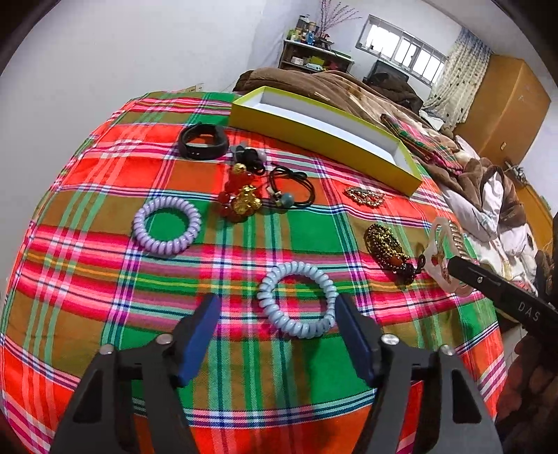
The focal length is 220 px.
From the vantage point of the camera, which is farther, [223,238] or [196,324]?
[223,238]

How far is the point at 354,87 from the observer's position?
843 mm

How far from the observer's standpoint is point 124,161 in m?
0.171

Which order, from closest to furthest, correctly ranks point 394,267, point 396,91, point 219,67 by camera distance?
point 394,267, point 219,67, point 396,91

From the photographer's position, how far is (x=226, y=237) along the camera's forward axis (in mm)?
152

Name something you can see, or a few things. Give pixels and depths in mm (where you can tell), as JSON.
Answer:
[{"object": "black band", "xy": [202, 141]}, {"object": "pale blue spiral hair tie", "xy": [298, 299]}, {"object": "lilac spiral tie", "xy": [166, 226]}, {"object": "gold clip", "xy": [366, 196], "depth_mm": 227}]

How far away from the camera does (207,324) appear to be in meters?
0.091

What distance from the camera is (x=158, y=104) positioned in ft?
0.877

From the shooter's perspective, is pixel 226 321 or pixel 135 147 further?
pixel 135 147

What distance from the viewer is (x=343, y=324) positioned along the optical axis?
9.7 centimetres

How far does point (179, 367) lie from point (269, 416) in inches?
2.52

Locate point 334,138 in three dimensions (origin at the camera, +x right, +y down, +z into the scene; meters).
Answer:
(0.072, -0.124, 0.235)

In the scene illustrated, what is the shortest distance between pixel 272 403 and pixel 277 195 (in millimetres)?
151

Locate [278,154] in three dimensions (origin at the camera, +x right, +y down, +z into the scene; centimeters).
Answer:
(0.4, -9.8, 23.1)

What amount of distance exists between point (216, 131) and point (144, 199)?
11.4cm

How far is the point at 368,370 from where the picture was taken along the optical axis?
0.207ft

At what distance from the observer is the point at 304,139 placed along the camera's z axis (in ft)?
0.808

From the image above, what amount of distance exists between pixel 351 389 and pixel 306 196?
16.6 centimetres
